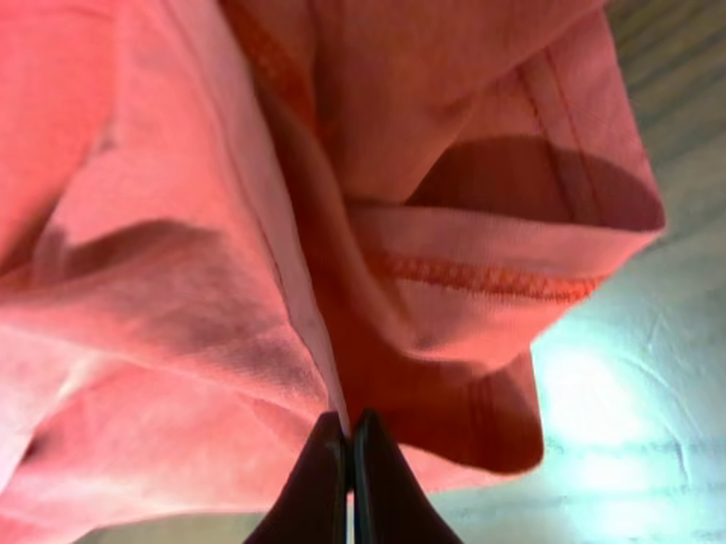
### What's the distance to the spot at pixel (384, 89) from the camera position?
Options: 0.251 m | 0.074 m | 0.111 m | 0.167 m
0.111 m

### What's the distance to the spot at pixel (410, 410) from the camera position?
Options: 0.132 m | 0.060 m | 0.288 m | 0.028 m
0.132 m

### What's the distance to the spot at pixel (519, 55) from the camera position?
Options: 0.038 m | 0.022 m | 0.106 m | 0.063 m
0.106 m

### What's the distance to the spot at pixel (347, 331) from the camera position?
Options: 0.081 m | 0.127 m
0.127 m

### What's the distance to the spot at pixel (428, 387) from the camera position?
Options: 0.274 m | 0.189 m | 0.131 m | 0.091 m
0.131 m

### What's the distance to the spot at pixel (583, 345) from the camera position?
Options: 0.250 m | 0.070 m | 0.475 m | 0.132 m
0.132 m

